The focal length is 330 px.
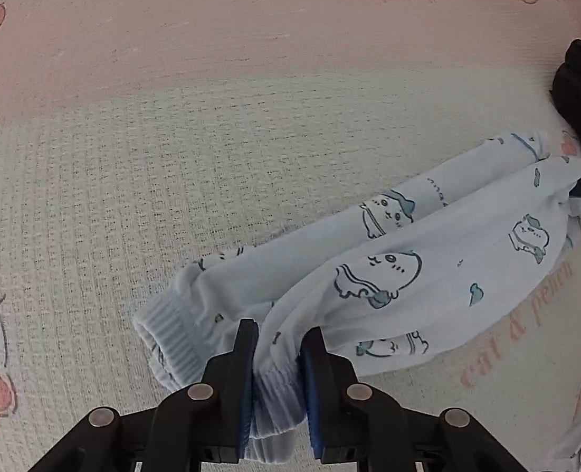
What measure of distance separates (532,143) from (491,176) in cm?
8.5

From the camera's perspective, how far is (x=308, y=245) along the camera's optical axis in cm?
16.2

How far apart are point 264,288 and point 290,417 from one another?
0.066 meters

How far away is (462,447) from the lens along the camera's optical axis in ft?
0.179

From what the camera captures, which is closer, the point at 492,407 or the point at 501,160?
the point at 492,407

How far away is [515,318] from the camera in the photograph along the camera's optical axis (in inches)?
7.37

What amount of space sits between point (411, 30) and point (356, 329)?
0.307 metres

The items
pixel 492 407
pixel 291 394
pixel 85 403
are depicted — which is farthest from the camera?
pixel 492 407

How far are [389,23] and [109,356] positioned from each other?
0.363 metres

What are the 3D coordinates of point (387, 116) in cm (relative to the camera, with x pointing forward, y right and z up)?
(22.3, 7.2, 8.8)

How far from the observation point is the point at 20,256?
0.145 m

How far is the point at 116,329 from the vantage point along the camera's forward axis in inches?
5.74

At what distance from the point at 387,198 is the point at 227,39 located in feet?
0.578

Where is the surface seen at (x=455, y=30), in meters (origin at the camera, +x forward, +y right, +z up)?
(0.300, 0.200, 0.247)

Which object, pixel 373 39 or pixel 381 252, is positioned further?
pixel 373 39

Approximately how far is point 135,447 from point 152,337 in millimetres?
72

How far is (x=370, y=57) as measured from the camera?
24.5 cm

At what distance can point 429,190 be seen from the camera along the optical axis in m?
0.191

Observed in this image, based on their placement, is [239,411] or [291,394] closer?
[239,411]

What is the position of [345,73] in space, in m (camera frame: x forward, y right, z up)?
(0.232, 0.044, 0.127)

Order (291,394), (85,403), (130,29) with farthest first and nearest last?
(130,29) → (85,403) → (291,394)

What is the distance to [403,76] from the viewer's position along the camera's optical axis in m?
0.244

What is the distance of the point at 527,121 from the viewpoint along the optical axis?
0.269 metres
